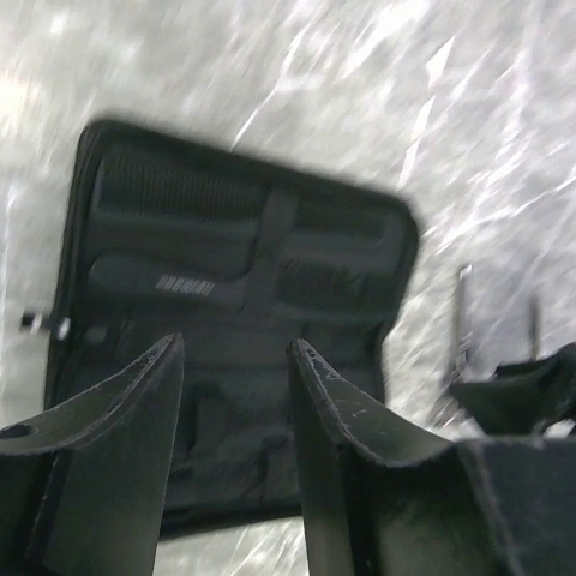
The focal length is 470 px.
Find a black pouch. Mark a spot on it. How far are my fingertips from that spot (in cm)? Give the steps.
Where the fingertips would meet: pixel (235, 347), depth ~ 14.9 cm
Black pouch: pixel (244, 255), depth ~ 26.1 cm
Forward = object depth - fingertip depth = 26.1 - 14.9 = 11.2 cm
Right of the fingertips ~ 0.0 cm
Down from the fingertips ~ -3.8 cm
Total distance = sqrt(forward**2 + right**2 + down**2) = sqrt(11.2**2 + 0.0**2 + (-3.8)**2) = 11.8 cm
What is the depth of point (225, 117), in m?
0.25
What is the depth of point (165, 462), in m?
0.12
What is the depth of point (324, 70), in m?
0.27
